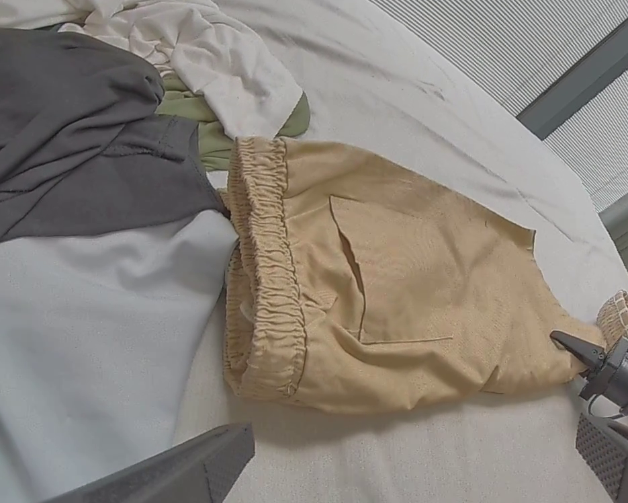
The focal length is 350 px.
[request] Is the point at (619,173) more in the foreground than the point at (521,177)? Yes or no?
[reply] No
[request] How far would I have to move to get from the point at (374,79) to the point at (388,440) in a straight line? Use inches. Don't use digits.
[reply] Twenty inches
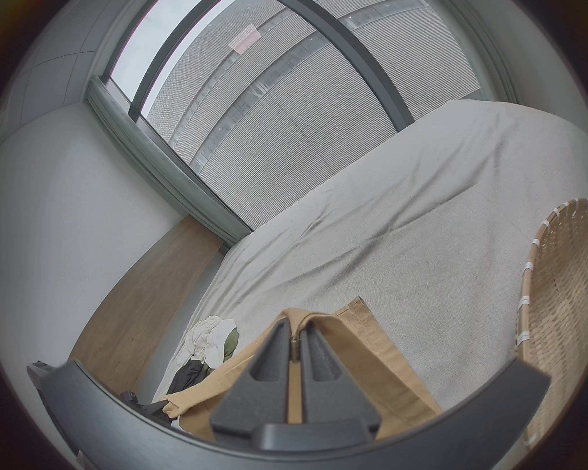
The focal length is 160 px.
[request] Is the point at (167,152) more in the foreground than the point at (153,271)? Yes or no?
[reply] No
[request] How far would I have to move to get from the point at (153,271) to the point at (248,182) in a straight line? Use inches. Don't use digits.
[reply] Thirty-six inches
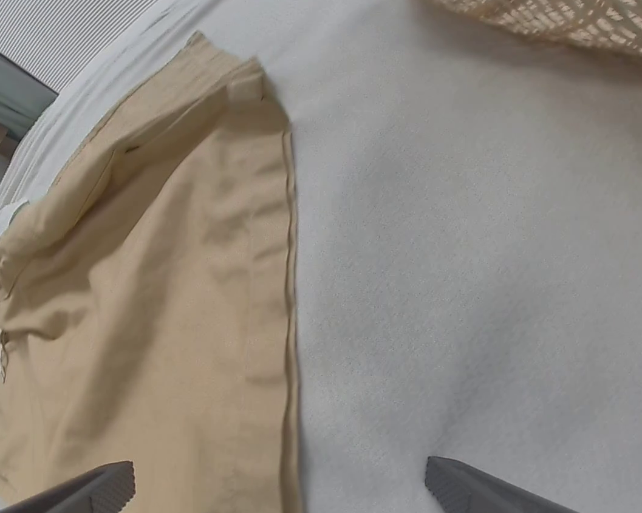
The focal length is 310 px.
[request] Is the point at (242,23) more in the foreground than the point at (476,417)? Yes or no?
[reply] No
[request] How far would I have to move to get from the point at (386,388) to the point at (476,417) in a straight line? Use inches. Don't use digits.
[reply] One inch
